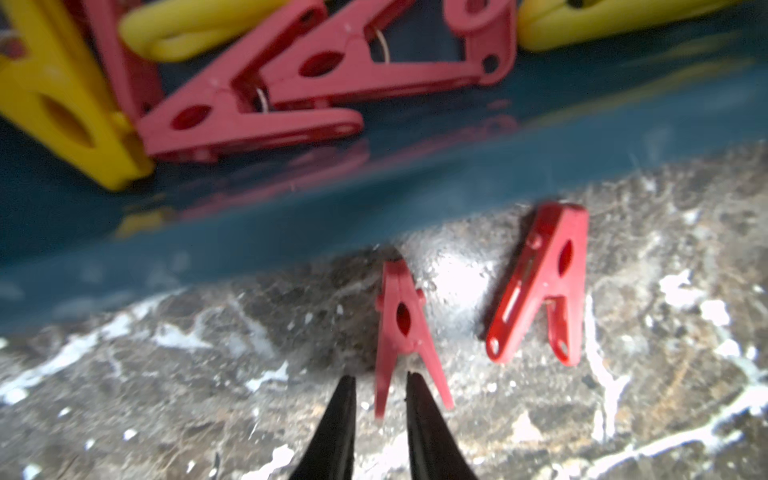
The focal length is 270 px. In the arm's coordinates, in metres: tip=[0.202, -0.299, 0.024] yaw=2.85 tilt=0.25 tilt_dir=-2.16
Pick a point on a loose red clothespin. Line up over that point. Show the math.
Loose red clothespin: at (401, 332)
Where the gripper would land: (377, 385)
Offset right in the picture ≈ 0.007 m
Offset up in the picture ≈ 0.022 m
Picture right, in the arm's axes = (cos(yaw), sin(yaw)) = (cos(2.85), sin(2.85)) = (-0.958, 0.287)
Picture up, in the arm's axes = (-sin(yaw), cos(yaw)) = (-0.287, -0.958)
Move = offset right × picture right + offset up × picture up = 0.007 × (-0.958, 0.287) + 0.022 × (-0.287, -0.958) = (-0.013, -0.019) m
New position = tip + move = (0.202, -0.299) + (-0.013, -0.019) = (0.189, -0.318) m
Distance to move = √((-0.013)² + (-0.019)²) = 0.023 m
Already lined up (within 0.02 m)? 0.023 ≥ 0.02, so no
